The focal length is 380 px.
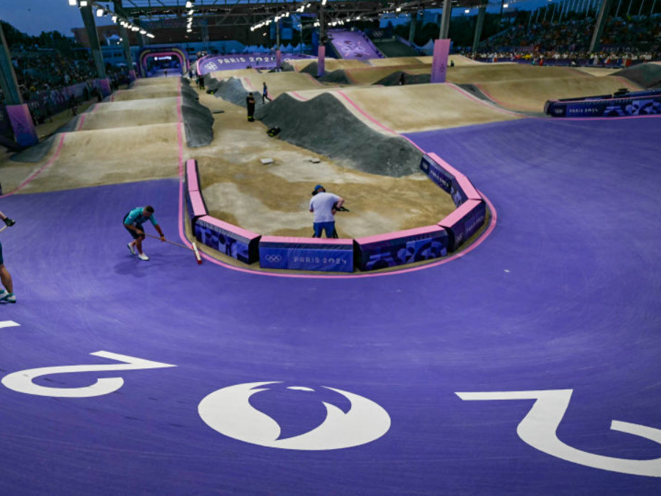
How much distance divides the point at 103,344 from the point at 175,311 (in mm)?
1345

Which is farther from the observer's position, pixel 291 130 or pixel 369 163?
pixel 291 130

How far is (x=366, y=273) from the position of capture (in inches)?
319

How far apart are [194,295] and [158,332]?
4.38ft

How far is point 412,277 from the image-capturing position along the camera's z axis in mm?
7884

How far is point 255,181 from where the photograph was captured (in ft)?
45.8

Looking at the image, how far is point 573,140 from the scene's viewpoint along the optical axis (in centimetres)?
1471

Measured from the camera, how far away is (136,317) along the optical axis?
242 inches

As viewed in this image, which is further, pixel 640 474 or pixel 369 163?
pixel 369 163

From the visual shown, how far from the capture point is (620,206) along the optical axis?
34.0 feet

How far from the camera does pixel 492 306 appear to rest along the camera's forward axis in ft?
22.5

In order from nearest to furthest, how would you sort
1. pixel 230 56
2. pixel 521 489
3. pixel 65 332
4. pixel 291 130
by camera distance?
pixel 521 489, pixel 65 332, pixel 291 130, pixel 230 56

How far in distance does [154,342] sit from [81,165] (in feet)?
44.8

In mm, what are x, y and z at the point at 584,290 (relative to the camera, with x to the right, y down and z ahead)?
(4399, 743, 7088)

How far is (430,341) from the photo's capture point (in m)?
5.85

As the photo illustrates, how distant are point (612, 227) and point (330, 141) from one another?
1136 centimetres

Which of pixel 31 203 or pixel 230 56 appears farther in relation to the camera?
pixel 230 56

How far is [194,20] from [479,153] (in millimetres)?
49451

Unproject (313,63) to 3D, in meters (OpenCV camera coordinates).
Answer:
(-2.08, -21.27, 43.84)

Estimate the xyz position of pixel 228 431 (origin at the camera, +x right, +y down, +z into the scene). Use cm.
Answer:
(-98, 175, 354)

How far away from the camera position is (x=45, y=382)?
13.3 feet

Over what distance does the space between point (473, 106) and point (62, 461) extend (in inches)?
879

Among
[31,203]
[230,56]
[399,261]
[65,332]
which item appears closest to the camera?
[65,332]
